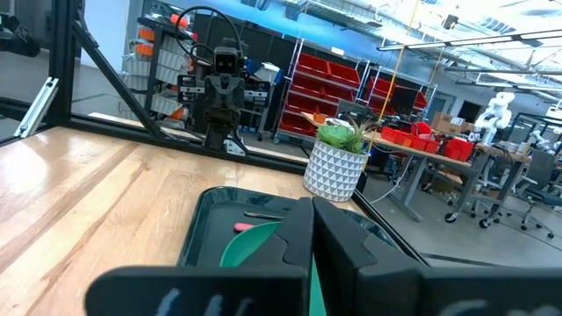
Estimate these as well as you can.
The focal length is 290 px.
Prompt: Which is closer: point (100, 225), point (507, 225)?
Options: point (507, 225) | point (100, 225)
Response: point (100, 225)

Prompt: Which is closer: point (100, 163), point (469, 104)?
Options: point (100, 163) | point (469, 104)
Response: point (100, 163)

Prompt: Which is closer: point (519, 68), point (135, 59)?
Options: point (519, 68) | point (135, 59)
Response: point (135, 59)

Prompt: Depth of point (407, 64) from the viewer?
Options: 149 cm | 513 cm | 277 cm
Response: 513 cm

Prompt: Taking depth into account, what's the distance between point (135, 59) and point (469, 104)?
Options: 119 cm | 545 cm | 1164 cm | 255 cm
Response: 545 cm

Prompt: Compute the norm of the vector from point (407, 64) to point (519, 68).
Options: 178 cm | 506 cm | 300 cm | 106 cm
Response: 178 cm

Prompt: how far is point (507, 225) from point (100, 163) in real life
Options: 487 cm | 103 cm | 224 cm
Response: 487 cm

